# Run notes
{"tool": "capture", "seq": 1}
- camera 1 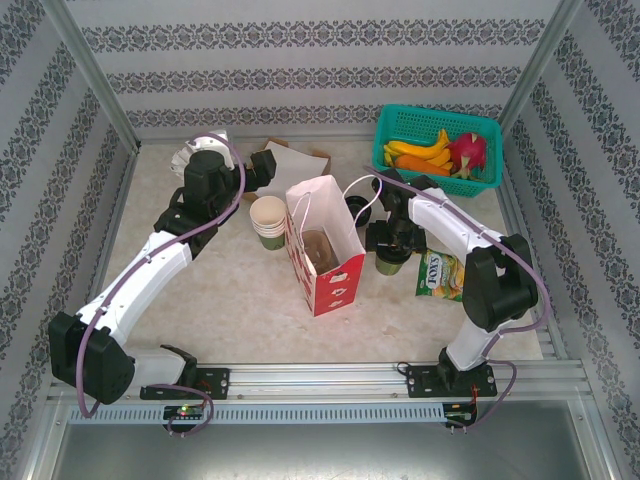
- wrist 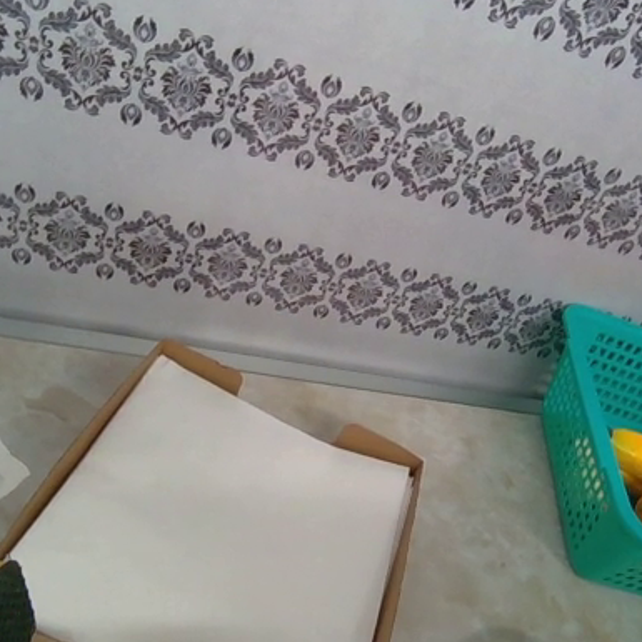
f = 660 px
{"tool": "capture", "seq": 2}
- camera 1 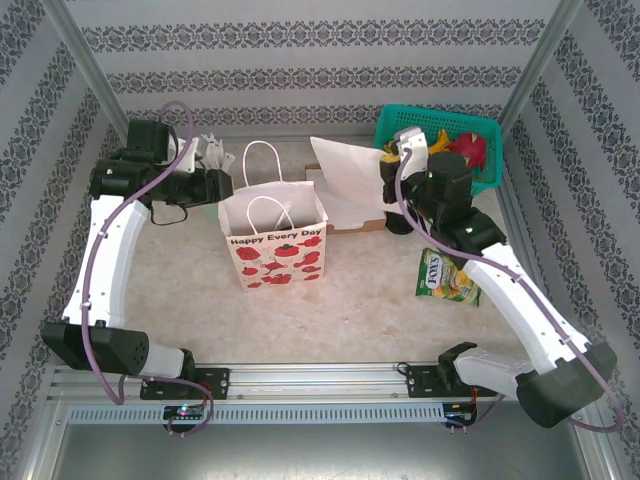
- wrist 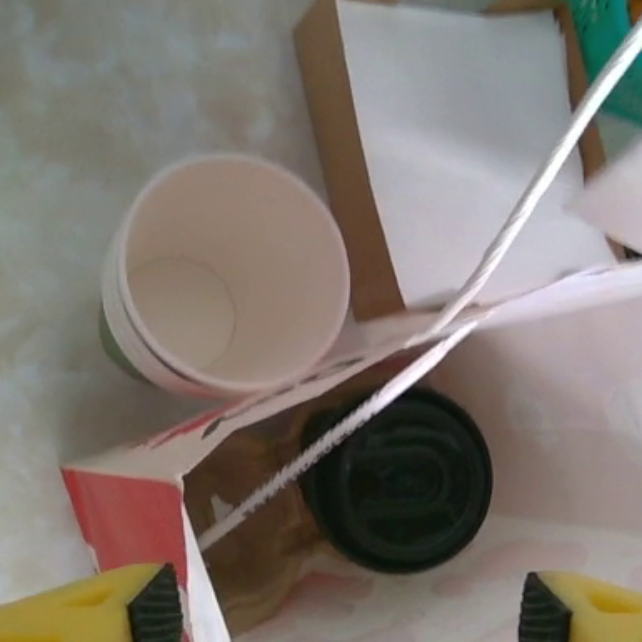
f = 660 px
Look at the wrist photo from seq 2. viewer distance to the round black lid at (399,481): 0.301 metres
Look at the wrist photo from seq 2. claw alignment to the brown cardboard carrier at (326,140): 0.017 metres left / 0.013 metres up
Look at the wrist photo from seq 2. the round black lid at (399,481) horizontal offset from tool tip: 0.022 metres right
